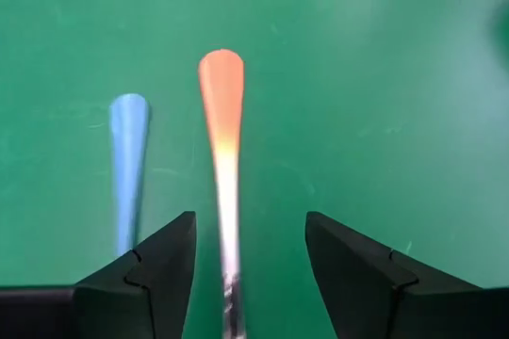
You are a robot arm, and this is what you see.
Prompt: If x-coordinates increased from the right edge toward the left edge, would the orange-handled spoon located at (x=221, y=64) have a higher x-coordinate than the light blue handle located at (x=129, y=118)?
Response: no

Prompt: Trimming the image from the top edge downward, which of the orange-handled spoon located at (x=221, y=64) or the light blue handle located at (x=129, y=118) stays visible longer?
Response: the light blue handle

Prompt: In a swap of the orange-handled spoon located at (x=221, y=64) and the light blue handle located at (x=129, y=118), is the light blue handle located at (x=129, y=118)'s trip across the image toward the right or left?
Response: right

